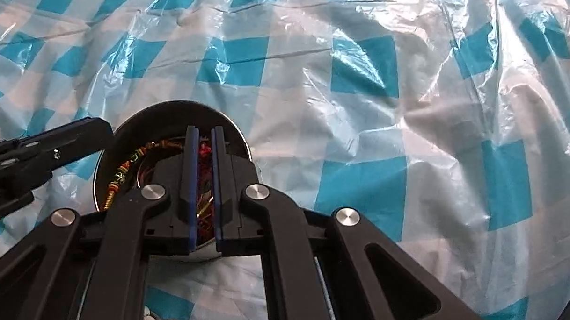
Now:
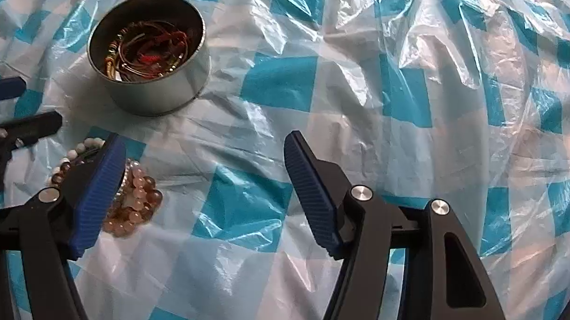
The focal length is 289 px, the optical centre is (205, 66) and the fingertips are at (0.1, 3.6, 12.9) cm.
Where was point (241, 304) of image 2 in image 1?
out of view
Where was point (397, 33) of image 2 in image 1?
[493, 99]
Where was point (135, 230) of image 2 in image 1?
out of view
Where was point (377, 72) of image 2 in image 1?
[480, 169]
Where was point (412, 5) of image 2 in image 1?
[498, 48]
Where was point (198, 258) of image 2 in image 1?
out of view
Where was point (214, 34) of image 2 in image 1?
[262, 137]
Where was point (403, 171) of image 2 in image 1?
[501, 285]
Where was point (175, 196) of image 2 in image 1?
out of view
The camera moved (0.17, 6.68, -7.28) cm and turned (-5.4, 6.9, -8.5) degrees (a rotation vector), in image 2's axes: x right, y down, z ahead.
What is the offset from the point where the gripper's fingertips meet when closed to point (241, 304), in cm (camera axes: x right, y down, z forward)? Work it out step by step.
Match in image 1: out of view, so can't triangulate
Depth by eye ≈ 11.7 cm
Right of the camera ≈ 2.0 cm
Down from the camera ≈ 13.1 cm
From the fingertips = (right, down, depth) - fingertips = (2.0, 13.1, 11.7) - (0.1, 3.6, 12.9) = (1.9, 9.5, -1.2) cm
Between the fingers? no
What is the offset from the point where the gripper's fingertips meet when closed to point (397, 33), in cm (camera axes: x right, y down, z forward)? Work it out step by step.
Match in image 1: (493, 99)
Lens distortion: too large to triangulate
Depth by eye ≈ 21.6 cm
Right of the camera ≈ 17.3 cm
Down from the camera ≈ -2.9 cm
From the fingertips = (right, down, depth) - fingertips = (17.3, -2.9, 21.6) - (0.1, 3.6, 12.9) = (17.2, -6.5, 8.7) cm
Between the fingers? no
